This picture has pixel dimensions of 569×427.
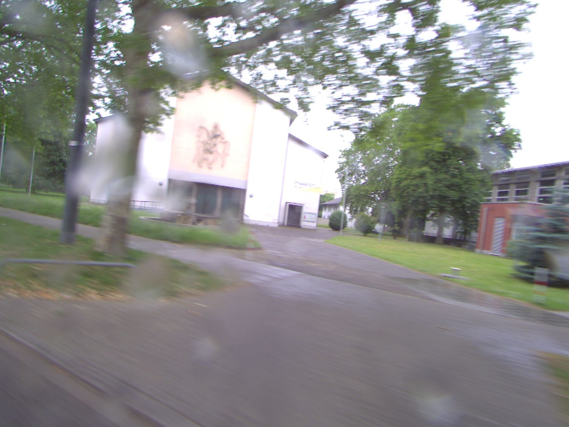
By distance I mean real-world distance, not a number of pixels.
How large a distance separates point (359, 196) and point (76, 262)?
160 feet

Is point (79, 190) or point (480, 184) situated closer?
point (79, 190)

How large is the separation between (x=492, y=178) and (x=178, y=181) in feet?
112

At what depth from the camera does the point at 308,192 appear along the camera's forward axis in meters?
46.2

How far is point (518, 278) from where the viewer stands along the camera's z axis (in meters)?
13.7

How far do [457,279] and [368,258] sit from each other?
212 inches

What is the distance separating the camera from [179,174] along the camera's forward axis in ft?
119

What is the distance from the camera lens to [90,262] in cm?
630

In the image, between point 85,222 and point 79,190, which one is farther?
point 85,222

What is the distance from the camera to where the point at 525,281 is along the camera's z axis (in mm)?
13205

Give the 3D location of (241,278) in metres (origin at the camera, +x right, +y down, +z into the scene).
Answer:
(-0.99, 1.42, 7.92)

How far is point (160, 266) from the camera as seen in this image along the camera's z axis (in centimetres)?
712

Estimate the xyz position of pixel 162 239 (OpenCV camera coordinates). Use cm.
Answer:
(-454, 93, 1282)

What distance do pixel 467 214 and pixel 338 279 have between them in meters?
30.1

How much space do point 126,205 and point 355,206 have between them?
54.7 meters

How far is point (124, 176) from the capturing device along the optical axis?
6.66m

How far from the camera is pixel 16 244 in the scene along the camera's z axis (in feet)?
25.6

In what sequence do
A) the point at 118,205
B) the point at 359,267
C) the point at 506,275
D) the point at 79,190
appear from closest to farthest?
1. the point at 118,205
2. the point at 79,190
3. the point at 359,267
4. the point at 506,275

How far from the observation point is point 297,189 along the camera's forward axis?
123 ft

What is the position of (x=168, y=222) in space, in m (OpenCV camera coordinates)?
(-6.31, 0.46, 18.73)

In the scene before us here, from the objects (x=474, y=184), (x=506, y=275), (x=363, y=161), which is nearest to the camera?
(x=506, y=275)

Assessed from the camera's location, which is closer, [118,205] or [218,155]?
[118,205]

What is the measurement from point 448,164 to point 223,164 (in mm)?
21564
